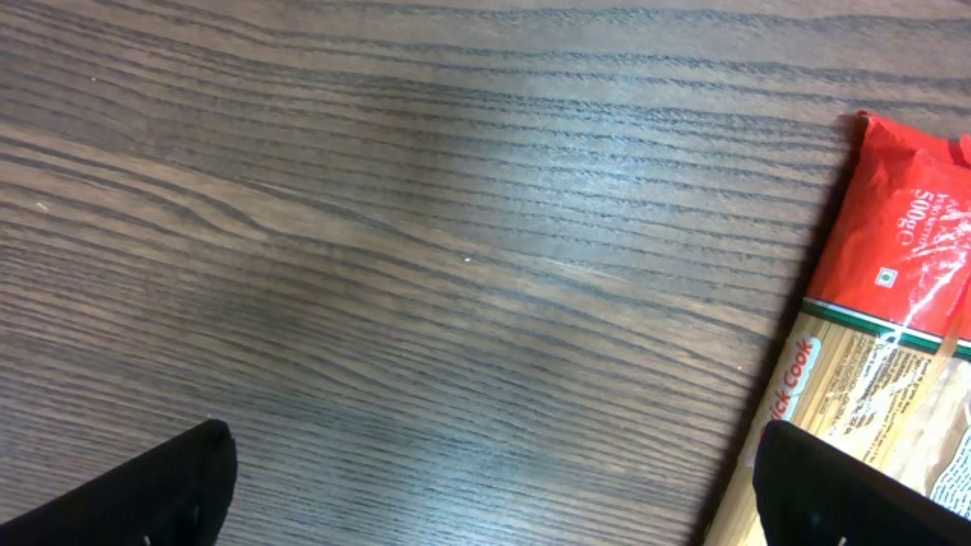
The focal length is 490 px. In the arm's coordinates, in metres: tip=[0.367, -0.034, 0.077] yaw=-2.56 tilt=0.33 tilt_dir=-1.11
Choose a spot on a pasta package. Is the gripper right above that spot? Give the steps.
Pasta package: at (871, 378)
Where the gripper would land: (476, 339)
Error right in the picture ≈ 0.132 m
Error up in the picture ≈ -0.008 m
Picture right, in the arm's axes = (cos(yaw), sin(yaw)) = (cos(-2.56), sin(-2.56)) = (-0.836, -0.549)
Picture up, in the arm's axes = (-sin(yaw), cos(yaw)) = (0.549, -0.836)
Move = error right * picture right + error up * picture up = 0.132 * (-0.836, -0.549) + (-0.008) * (0.549, -0.836) = (-0.115, -0.066) m
Goal = tip + move = (0.367, -0.034) + (-0.115, -0.066) = (0.252, -0.100) m
Distance to move = sqrt((-0.115)^2 + (-0.066)^2) = 0.133 m
Lined up (within 0.02 m)? 0.133 >= 0.02, so no
